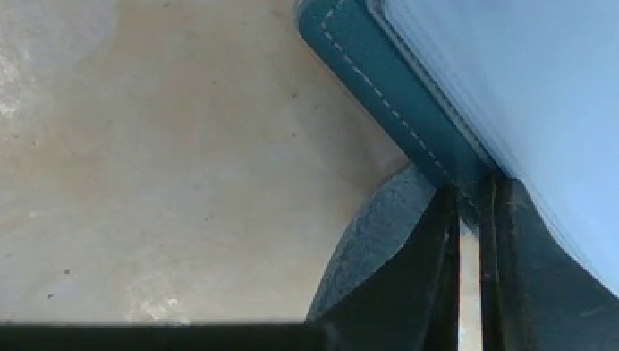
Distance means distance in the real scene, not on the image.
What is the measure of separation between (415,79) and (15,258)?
7.6 cm

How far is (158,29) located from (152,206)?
0.112 ft

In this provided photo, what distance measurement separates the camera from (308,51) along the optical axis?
13.0 centimetres

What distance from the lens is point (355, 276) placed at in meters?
0.101

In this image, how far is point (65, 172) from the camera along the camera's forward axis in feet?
0.457

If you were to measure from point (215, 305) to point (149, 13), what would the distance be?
0.202 feet

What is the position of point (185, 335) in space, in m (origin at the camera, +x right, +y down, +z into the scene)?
(-0.005, 0.007, 0.037)

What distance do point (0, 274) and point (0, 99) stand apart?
0.114 feet

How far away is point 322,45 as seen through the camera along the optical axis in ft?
0.414

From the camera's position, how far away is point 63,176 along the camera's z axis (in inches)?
5.50

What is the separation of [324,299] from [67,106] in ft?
0.197

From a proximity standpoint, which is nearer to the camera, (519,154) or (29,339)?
(29,339)

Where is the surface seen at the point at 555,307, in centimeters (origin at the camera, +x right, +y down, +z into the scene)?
(2.8, 1.5, 8.7)

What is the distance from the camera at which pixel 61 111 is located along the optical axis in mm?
133

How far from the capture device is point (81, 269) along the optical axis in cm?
15.1

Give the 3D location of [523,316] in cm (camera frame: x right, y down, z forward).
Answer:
(2.4, 1.6, 8.5)

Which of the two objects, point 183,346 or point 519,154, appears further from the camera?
point 519,154

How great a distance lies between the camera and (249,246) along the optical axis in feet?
0.501

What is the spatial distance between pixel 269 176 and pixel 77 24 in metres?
0.041

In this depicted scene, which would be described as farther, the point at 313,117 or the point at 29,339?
the point at 313,117

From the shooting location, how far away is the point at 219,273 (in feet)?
0.510
